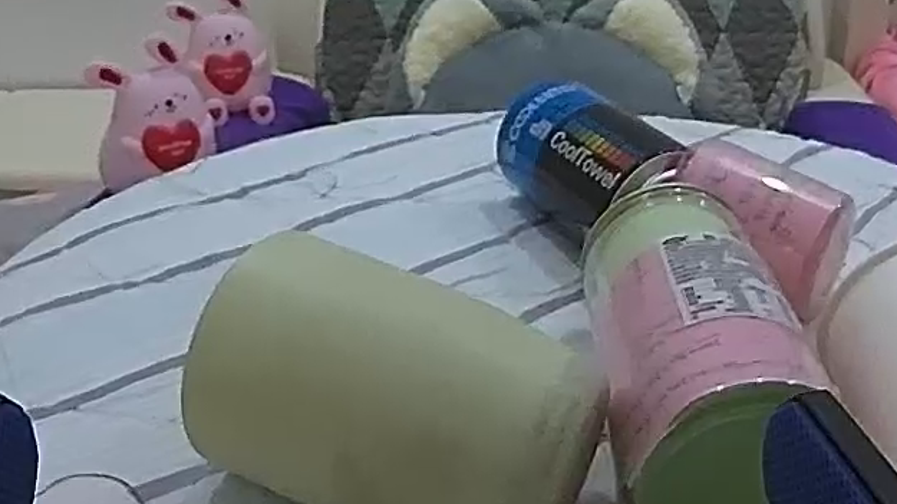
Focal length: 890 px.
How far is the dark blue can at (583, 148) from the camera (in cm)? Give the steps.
Physical size: about 5.9 cm
Opposite edges: (546, 211), (611, 103)
Size in pixels = sqrt((611 - 546)^2 + (211 - 103)^2) = 126 px
Depth = focal length * physical size / size in pixels = 890 * 5.9 / 126 = 41.7 cm
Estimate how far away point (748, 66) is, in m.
1.083
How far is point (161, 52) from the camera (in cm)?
80.6
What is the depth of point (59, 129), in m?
1.322
